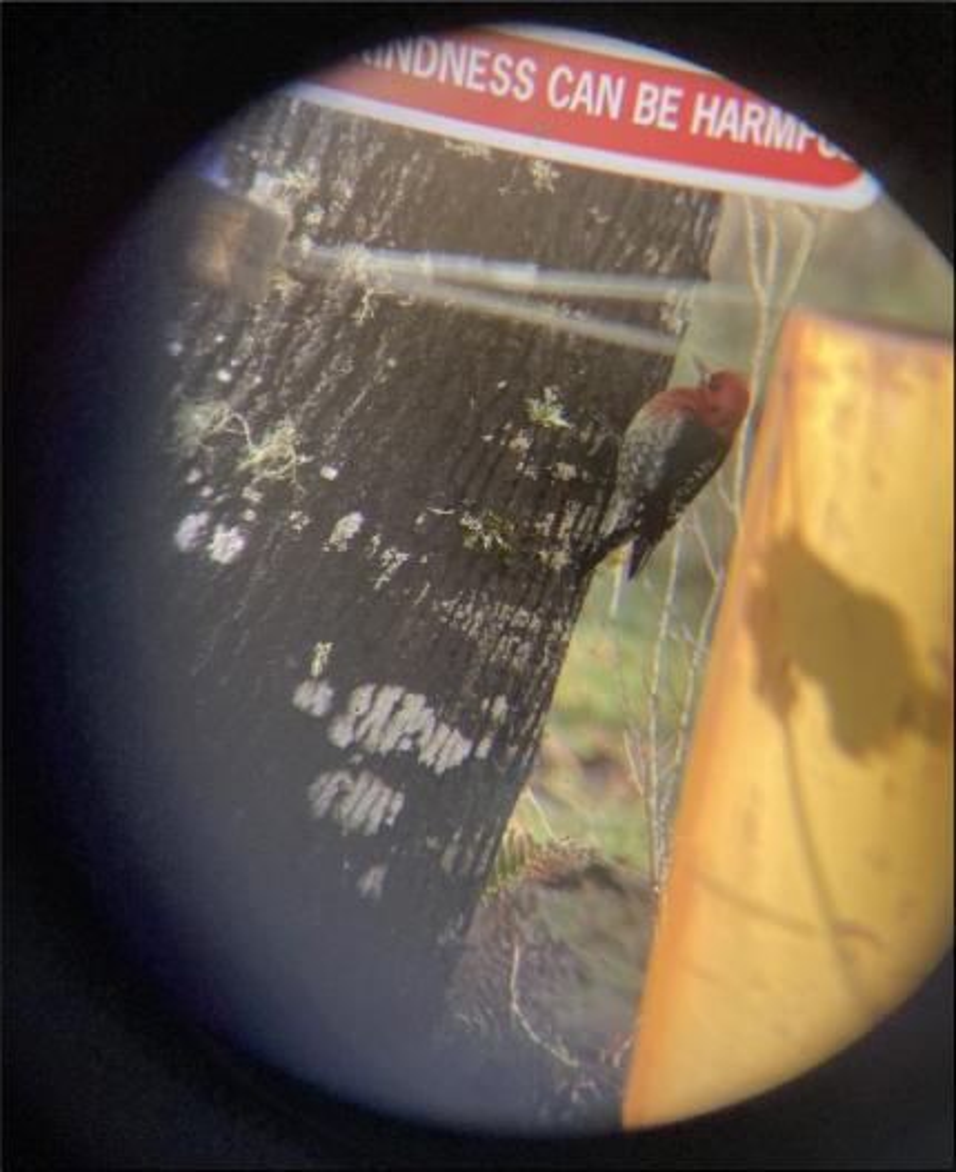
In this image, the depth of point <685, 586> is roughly 1.4 m.
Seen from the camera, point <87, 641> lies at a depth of 1.4 m.
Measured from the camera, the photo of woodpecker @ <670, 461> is 1.3 m away.
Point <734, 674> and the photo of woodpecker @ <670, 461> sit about 0.2 m from each other.
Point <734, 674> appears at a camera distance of 1.4 m.
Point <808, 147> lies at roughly 1.3 m from the camera.
